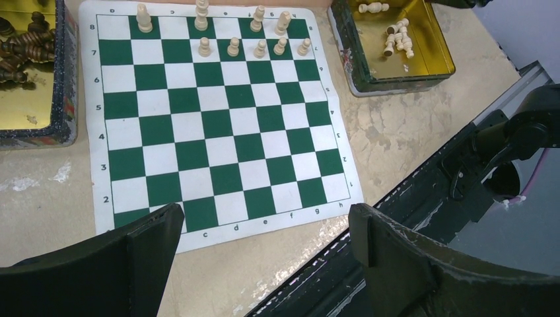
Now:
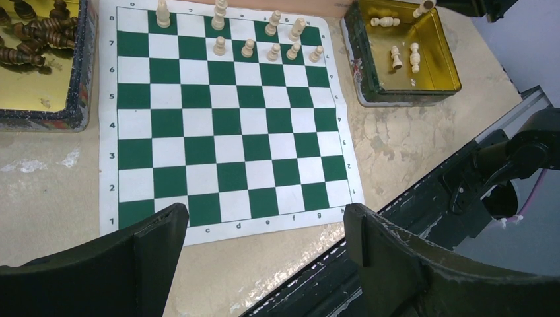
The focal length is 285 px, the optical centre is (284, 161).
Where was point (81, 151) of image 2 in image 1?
[72, 165]
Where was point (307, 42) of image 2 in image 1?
[294, 35]
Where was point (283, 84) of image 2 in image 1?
[272, 80]
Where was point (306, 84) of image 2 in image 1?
[295, 78]
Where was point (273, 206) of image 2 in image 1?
[270, 205]
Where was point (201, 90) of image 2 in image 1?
[189, 94]
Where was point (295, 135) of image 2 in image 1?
[288, 131]
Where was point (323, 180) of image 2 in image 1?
[319, 175]
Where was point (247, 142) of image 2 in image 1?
[239, 143]
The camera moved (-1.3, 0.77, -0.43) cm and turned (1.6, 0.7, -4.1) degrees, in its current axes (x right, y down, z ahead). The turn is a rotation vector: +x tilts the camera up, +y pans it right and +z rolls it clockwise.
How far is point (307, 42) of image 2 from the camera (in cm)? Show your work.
Same point in image 1: (294, 35)
Lens distortion: small
Without the rotation = (294, 35) rotated by (-1.6, -0.7, 4.1) degrees = (299, 45)
Parallax in x = 299 - 307 = -8 px, too small to triangulate
Estimated depth ≈ 45.5 cm
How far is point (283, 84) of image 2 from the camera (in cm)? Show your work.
Same point in image 1: (272, 80)
Lens distortion: small
Without the rotation = (272, 80) rotated by (-1.6, -0.7, 4.1) degrees = (274, 88)
Parallax in x = 274 - 283 = -9 px, too small to triangulate
Estimated depth ≈ 42.0 cm
